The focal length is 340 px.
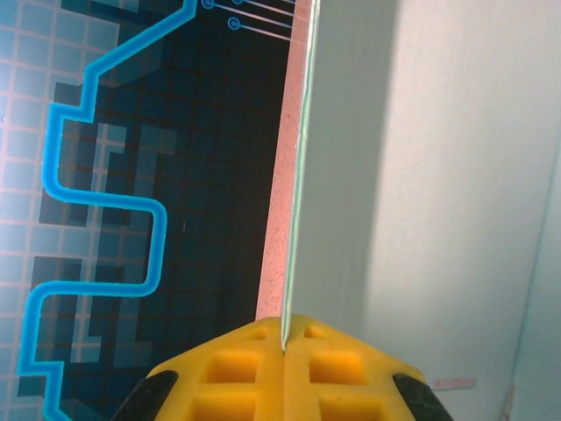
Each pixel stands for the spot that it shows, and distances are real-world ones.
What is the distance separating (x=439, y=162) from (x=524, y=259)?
52mm

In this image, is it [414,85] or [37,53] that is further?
[37,53]

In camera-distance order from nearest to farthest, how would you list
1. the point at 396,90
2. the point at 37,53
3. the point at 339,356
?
the point at 339,356 < the point at 396,90 < the point at 37,53

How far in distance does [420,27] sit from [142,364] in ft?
1.64

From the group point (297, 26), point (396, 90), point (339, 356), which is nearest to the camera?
point (339, 356)

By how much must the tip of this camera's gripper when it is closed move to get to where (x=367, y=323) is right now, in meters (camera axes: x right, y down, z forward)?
(0.027, 0.002, 0.016)

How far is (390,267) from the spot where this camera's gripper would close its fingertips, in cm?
4.1

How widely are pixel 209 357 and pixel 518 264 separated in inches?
4.58

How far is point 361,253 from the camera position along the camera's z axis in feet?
0.35

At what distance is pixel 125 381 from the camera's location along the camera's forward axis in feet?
1.49

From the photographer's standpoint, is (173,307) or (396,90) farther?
(173,307)

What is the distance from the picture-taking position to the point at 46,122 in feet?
1.36

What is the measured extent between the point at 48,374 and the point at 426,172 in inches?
20.30

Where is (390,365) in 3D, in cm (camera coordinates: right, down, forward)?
(2.1, 3.0, 6.5)

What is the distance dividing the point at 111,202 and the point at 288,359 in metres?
0.44

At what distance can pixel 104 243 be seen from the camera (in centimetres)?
44.1

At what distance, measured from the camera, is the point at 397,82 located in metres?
0.10

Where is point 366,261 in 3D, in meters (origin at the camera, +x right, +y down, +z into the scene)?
(0.027, 0.016, 0.107)

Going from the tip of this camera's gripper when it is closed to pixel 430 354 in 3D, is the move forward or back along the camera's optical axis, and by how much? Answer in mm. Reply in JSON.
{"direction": "forward", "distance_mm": 25}

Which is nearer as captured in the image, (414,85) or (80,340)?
(414,85)

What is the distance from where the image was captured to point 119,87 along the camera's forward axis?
43.8 cm

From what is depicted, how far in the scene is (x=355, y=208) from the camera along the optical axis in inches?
4.10

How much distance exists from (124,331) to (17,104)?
0.31m

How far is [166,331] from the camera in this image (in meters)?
0.47

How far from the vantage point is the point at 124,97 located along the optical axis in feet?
1.45

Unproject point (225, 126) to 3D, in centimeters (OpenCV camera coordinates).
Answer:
(-7.7, -11.7, 48.1)

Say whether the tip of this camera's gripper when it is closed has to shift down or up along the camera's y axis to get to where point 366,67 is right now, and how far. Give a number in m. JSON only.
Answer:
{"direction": "up", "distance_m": 0.077}
